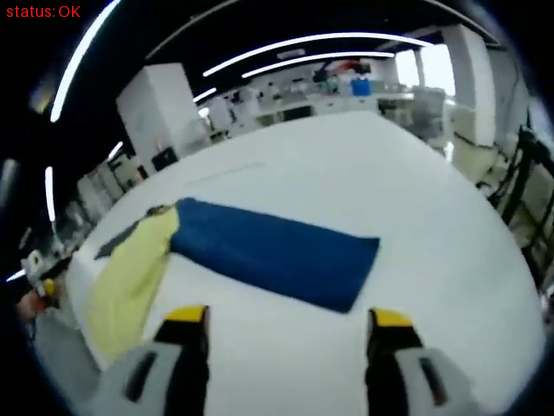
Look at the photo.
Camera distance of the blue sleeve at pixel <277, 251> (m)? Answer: approx. 0.21 metres
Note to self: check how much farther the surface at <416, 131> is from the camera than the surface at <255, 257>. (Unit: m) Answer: approx. 1.37 metres
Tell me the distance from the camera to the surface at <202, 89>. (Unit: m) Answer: approx. 4.18 metres
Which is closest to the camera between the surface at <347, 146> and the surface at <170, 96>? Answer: the surface at <347, 146>
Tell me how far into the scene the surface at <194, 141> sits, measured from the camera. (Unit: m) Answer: approx. 2.38 metres
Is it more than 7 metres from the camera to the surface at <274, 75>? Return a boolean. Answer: false
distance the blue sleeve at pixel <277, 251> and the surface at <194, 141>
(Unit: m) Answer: approx. 2.91 metres
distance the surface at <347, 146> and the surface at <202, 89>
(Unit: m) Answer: approx. 6.26 metres
